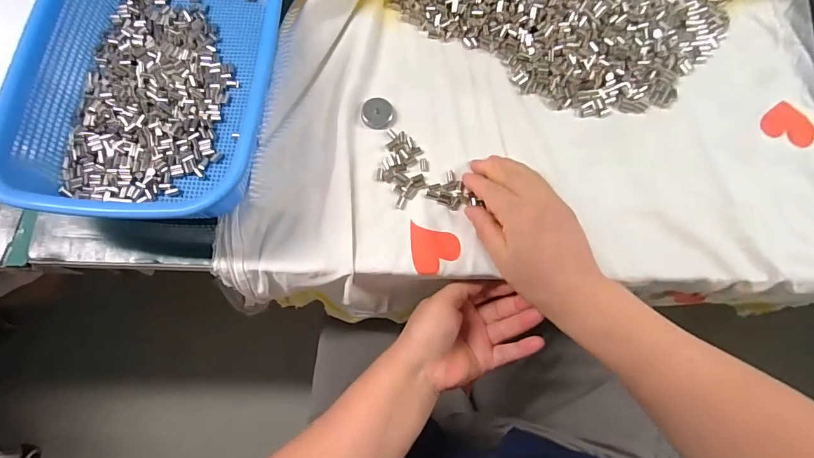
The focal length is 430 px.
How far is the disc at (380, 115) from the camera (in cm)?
40.2
